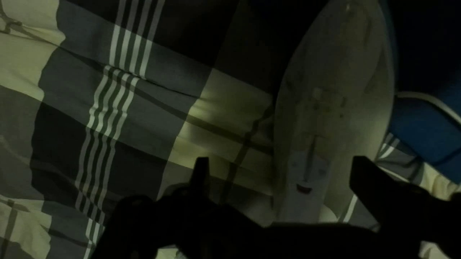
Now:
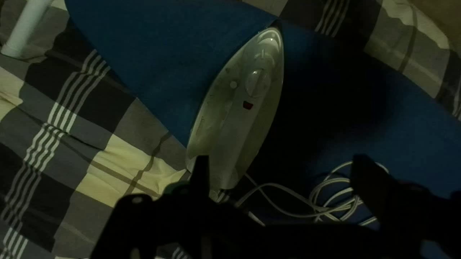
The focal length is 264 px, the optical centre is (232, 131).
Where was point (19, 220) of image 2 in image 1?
[100, 210]
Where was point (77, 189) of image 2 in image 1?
[169, 159]
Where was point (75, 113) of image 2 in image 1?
[149, 40]
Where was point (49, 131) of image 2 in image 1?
[115, 78]
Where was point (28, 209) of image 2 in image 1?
[108, 194]
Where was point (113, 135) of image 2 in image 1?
[213, 70]
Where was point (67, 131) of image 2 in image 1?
[142, 73]
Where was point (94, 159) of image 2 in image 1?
[190, 113]
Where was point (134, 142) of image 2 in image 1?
[246, 77]
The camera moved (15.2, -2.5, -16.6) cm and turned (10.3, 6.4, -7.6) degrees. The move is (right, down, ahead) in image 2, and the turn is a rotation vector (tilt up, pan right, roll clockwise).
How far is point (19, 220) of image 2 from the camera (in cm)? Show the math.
Match in image 1: (100, 210)
Lens distortion: small
With the camera's turn undone = (100, 210) rotated by (-10.3, -6.4, 7.6) degrees = (35, 249)
Shift in y = 249 - 220 = 29 px
Pixels from centre = 249 - 131 = 118 px
Depth = (focal length · move down - pixels from centre · move ahead) / shift = (264 · (-2.5) - 118 · (-16.6)) / 29 = (-660 - (-1958.8)) / 29 = 1298.8 / 29 = 44.8 cm
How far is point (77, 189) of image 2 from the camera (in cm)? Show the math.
Match in image 1: (169, 159)
Lens distortion: small
With the camera's turn undone = (169, 159) rotated by (-10.3, -6.4, 7.6) degrees = (127, 199)
Shift in x = 127 - 77 = 50 px
Pixels from centre = 127 - 232 = -105 px
Depth = (focal length · move right - pixels from centre · move ahead) / shift = (264 · 15.2 - (-105) · (-16.6)) / 50 = (4012.8 - 1743) / 50 = 2269.8 / 50 = 45.4 cm
